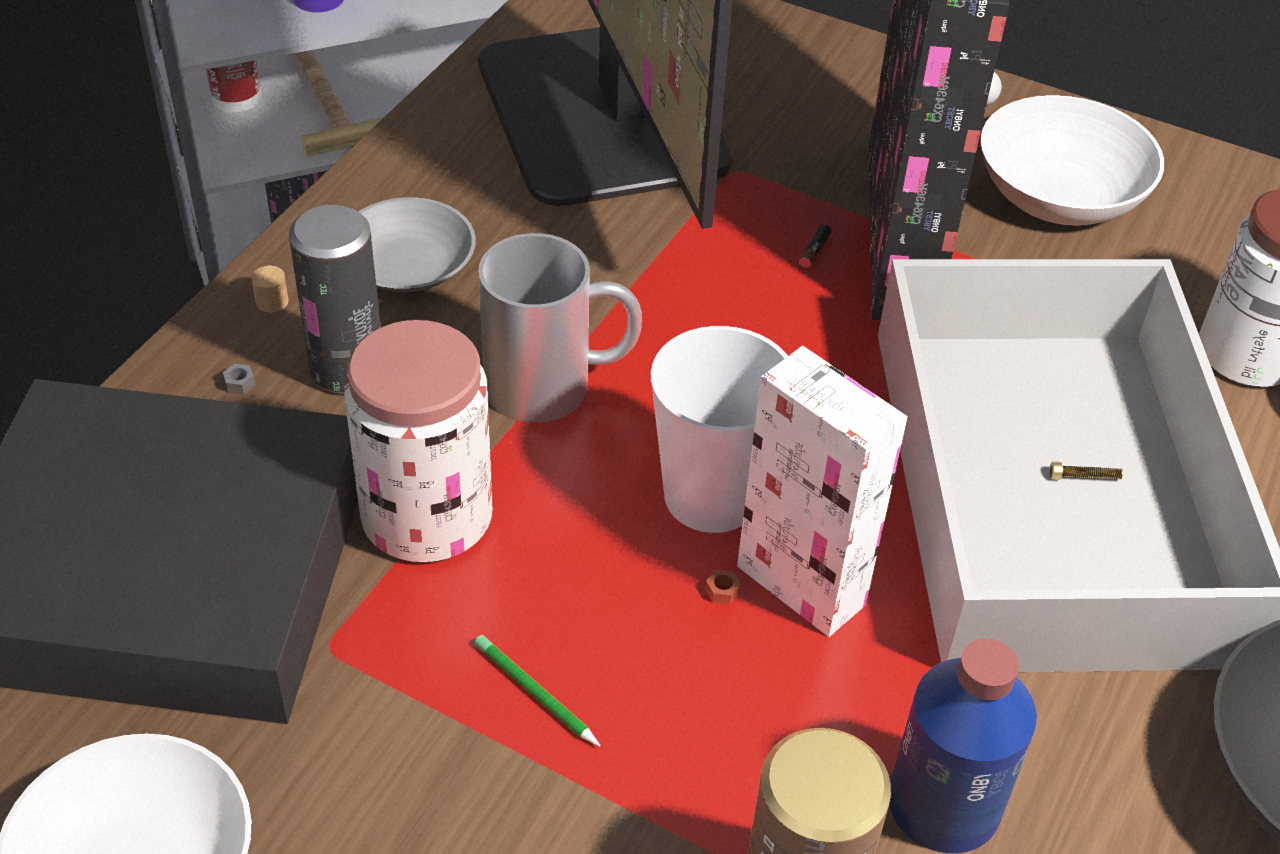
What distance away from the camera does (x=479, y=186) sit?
1357mm

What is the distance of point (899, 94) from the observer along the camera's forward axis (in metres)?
1.21

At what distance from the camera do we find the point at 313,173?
7.051 feet

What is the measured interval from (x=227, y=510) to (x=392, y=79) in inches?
51.13

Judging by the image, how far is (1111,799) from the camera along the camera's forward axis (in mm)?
996

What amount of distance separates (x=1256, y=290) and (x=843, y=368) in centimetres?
28.9

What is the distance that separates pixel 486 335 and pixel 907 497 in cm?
30.5

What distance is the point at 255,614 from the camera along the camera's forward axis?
995 millimetres

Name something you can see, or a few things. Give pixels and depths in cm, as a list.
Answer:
- bowl (1070, 159): 139.8 cm

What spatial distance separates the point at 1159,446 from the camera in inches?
46.68

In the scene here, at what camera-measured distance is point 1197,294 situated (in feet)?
4.26

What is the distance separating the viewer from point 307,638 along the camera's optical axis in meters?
1.03

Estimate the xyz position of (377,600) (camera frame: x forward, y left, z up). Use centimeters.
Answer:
(107.5, 16.6, -11.0)

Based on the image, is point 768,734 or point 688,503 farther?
point 688,503

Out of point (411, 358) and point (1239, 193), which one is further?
point (1239, 193)

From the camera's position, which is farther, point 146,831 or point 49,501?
point 49,501

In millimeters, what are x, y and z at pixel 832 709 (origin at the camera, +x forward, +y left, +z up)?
(1031, -117, -172)

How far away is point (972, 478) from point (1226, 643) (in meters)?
0.20
